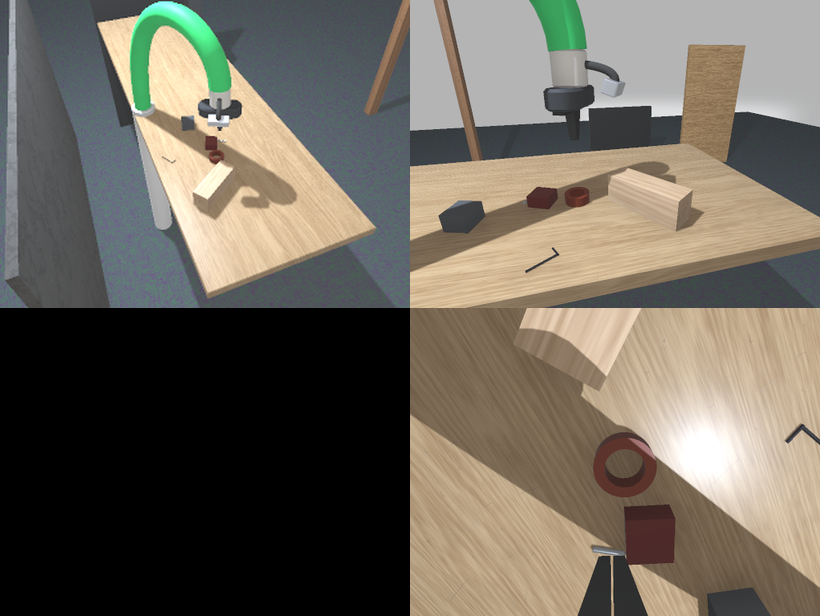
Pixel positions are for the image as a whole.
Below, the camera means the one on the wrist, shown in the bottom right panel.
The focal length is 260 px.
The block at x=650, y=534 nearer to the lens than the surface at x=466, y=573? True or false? true
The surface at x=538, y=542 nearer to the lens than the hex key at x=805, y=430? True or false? false
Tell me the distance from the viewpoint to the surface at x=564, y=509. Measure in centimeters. I'd estimate 23.7 centimeters.
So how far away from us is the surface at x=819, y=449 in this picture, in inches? Its depth is about 8.8 inches.
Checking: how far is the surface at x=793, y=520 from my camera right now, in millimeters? The depth is 245 millimeters.
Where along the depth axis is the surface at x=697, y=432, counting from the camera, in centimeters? 21.6 centimeters or so.
